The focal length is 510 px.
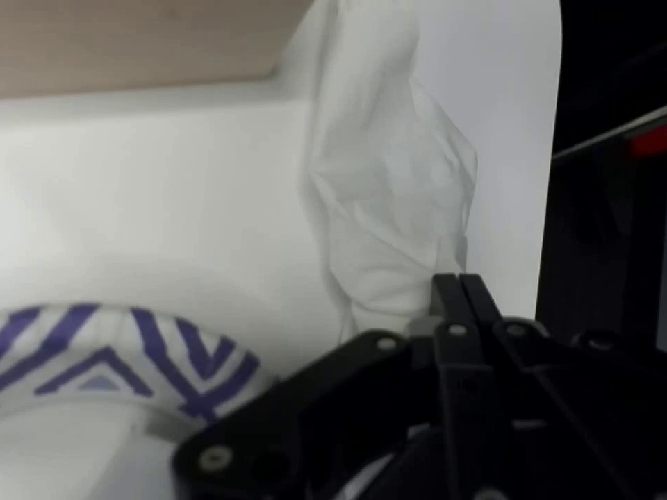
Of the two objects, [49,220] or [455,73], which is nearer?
[49,220]

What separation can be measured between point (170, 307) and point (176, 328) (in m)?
0.024

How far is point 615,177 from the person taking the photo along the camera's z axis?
1.359 m

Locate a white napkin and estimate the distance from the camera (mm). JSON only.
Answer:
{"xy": [394, 195], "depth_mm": 184}

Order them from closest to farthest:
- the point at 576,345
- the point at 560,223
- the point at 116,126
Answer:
the point at 576,345
the point at 116,126
the point at 560,223

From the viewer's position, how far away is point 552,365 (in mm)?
104

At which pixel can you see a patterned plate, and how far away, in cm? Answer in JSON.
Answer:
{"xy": [87, 360], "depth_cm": 14.3}

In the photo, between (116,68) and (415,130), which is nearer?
(116,68)

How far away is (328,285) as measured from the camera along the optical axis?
19.6 cm

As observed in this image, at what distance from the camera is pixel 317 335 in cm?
19.1

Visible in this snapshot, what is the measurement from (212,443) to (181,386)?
67 mm

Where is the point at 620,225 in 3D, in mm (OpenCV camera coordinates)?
(786, -68, 1352)

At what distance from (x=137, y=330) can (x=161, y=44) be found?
0.274 ft

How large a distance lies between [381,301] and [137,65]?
0.109 m

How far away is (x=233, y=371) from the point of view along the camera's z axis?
6.11 inches

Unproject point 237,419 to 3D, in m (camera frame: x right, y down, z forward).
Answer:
(-0.018, 0.032, 0.096)

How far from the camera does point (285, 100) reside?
201mm

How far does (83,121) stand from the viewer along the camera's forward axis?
0.169 meters

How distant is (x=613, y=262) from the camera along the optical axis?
4.487 ft
